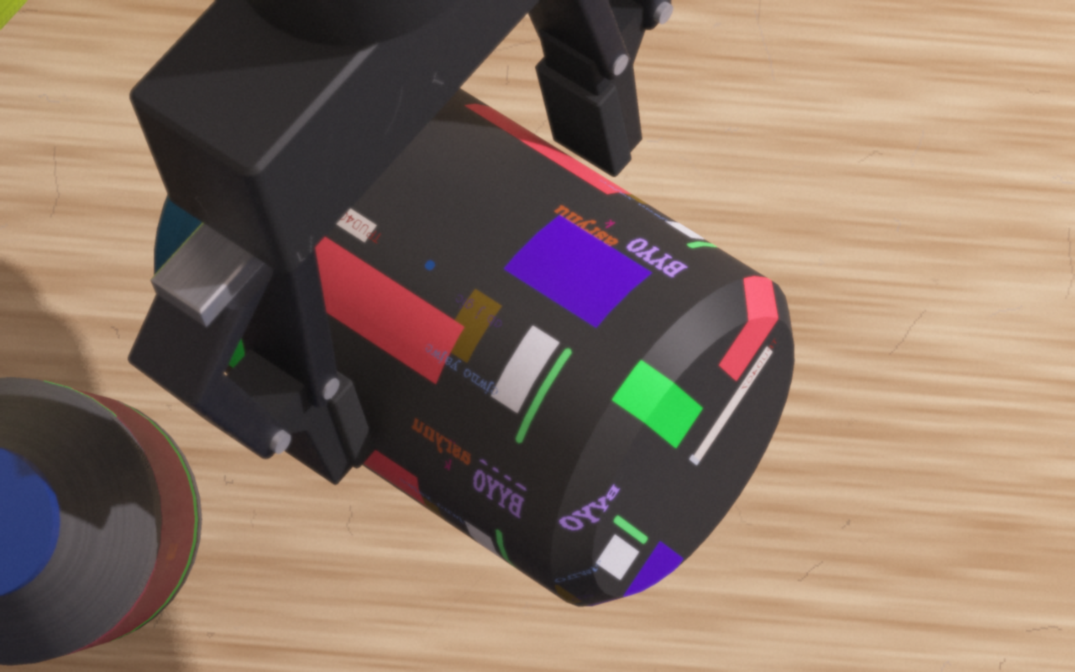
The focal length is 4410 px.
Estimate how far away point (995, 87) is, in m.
1.045
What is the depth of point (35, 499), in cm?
85.5
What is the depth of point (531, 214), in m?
0.899
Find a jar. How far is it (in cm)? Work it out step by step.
Pixel: (547, 354)
Edges: (433, 512), (641, 200)
Apparent span = √((641 − 433)² + (512 − 200)²) = 375 px
Real span ≈ 7.8 cm
Depth = focal length × real span ÷ apparent span = 4410 × 7.8 ÷ 375 = 91.7 cm
